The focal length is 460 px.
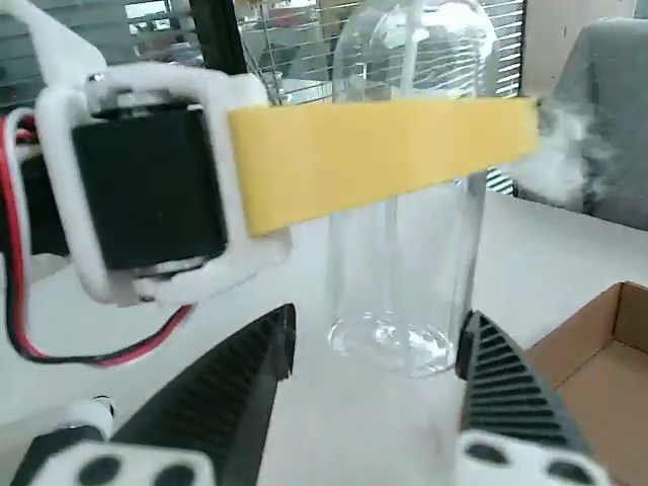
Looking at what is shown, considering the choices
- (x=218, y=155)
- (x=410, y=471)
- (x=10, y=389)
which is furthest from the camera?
(x=10, y=389)

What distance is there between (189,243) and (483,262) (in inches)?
16.88

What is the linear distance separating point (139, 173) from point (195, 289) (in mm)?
23

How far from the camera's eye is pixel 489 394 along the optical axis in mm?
91

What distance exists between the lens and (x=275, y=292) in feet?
1.584

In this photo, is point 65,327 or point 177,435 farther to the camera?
point 65,327

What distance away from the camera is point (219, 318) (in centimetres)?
46.0

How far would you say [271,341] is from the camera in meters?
0.112

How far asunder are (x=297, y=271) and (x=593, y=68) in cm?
40.0

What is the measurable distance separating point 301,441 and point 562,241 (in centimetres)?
34.7

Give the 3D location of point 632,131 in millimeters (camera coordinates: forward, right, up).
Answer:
(488, 318, 120)

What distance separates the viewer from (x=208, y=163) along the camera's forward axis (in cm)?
8.1

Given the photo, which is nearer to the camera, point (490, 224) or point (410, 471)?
point (410, 471)

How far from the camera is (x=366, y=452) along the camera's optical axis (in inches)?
11.95

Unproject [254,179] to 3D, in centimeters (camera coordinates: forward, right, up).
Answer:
(7.7, -1.3, 1.1)

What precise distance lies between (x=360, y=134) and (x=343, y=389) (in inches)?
11.62

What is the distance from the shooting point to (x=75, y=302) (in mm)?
546

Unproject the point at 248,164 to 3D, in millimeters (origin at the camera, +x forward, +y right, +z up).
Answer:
(76, -14, 13)

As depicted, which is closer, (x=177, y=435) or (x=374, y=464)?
(x=177, y=435)

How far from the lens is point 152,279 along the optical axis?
0.086 meters

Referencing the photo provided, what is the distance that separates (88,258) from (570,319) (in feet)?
1.003

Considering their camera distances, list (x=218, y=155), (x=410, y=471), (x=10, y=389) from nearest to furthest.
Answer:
(x=218, y=155) < (x=410, y=471) < (x=10, y=389)

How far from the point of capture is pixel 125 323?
495 millimetres
